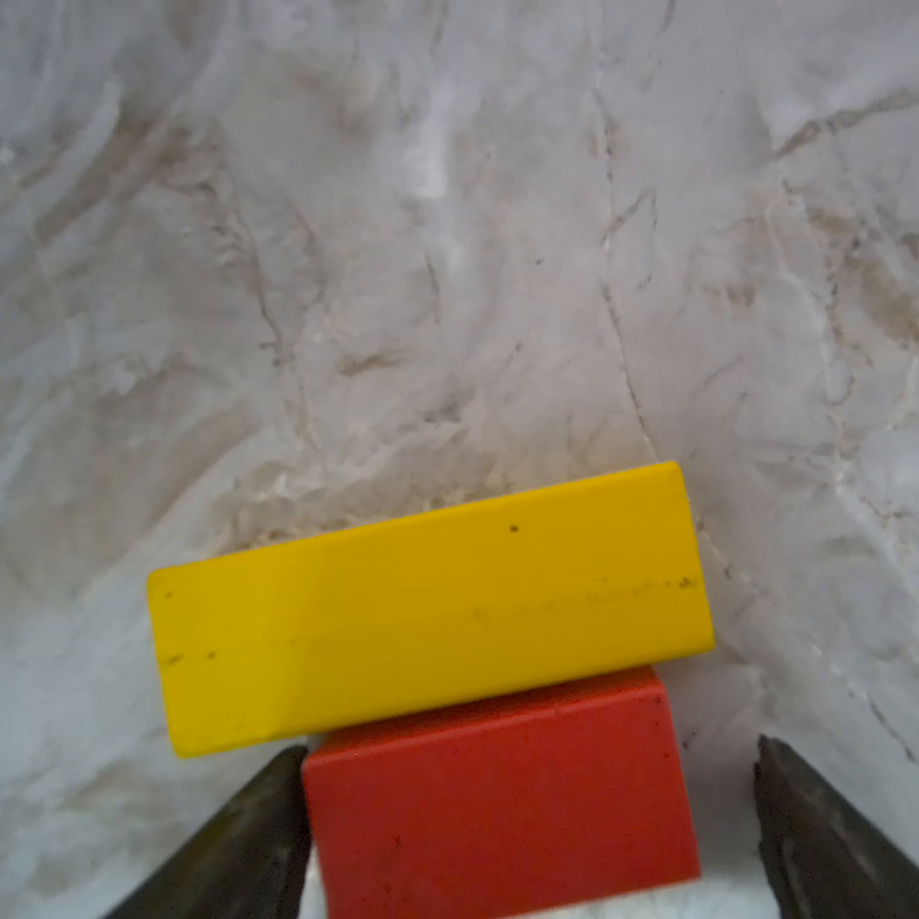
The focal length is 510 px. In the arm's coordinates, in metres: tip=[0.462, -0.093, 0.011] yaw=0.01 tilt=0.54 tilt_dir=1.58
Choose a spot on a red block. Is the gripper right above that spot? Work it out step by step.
Red block: pixel (507, 796)
Going straight down, the gripper lands at: (533, 770)
Gap right in the image ≈ -0.003 m
Gap up in the image ≈ 0.004 m
Image right, in the arm's axes = (cos(yaw), sin(yaw)) = (cos(0.01), sin(0.01)) = (1.000, 0.010)
Image up, in the arm's axes = (-sin(yaw), cos(yaw)) = (-0.010, 1.000)
Move = gap right × image right + gap up × image up = -0.003 × (1.000, 0.010) + 0.004 × (-0.010, 1.000) = (-0.003, 0.004) m
Goal = tip + move = (0.462, -0.093) + (-0.003, 0.004) = (0.459, -0.089) m
Length of the move = √((-0.003)² + 0.004²) = 0.005 m
Lined up (within 0.02 m)? 0.005 < 0.02, so yes
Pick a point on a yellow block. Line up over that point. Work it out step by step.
Yellow block: pixel (430, 606)
Going straight down, the gripper lands at: (533, 770)
Gap right in the image ≈ -0.017 m
Gap up in the image ≈ 0.030 m
Image right, in the arm's axes = (cos(yaw), sin(yaw)) = (cos(0.01), sin(0.01)) = (1.000, 0.010)
Image up, in the arm's axes = (-sin(yaw), cos(yaw)) = (-0.010, 1.000)
Move = gap right × image right + gap up × image up = -0.017 × (1.000, 0.010) + 0.030 × (-0.010, 1.000) = (-0.017, 0.030) m
Goal = tip + move = (0.462, -0.093) + (-0.017, 0.030) = (0.445, -0.063) m
Length of the move = √((-0.017)² + 0.030²) = 0.034 m
Already lined up (within 0.02 m)? 0.034 ≥ 0.02, so no
